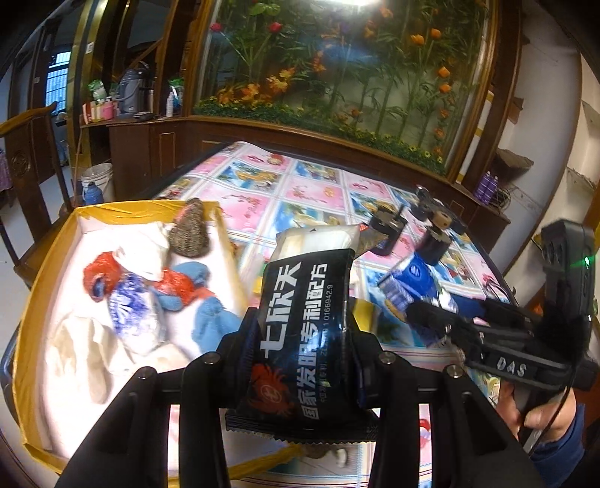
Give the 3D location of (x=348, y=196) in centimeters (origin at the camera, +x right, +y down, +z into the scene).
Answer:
(12.0, -13.7, 53.7)

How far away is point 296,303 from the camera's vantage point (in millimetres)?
102

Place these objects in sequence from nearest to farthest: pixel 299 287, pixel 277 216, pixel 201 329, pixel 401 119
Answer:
1. pixel 299 287
2. pixel 201 329
3. pixel 277 216
4. pixel 401 119

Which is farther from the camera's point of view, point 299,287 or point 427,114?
point 427,114

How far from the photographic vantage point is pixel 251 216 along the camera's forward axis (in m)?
0.380

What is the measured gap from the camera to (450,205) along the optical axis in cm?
133.8

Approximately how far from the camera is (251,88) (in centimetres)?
111.0

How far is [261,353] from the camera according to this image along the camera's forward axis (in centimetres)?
9.4

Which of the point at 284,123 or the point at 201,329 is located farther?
the point at 284,123

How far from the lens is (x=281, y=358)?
89 mm

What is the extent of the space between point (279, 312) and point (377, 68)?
1.513 meters

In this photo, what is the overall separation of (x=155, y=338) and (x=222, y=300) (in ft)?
0.298

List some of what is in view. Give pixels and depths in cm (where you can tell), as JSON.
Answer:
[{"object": "brown scouring ball", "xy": [189, 233], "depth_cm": 24.5}, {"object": "yellow tray", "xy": [41, 285]}, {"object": "black packet", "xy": [300, 338], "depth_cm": 9.1}]

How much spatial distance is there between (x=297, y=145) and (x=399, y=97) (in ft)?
2.393

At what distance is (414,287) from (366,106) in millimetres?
1393

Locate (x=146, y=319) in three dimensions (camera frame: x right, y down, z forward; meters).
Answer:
(-0.128, 0.056, 0.156)

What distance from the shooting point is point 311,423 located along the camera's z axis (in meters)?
0.074

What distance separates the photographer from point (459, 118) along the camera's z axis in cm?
107.0
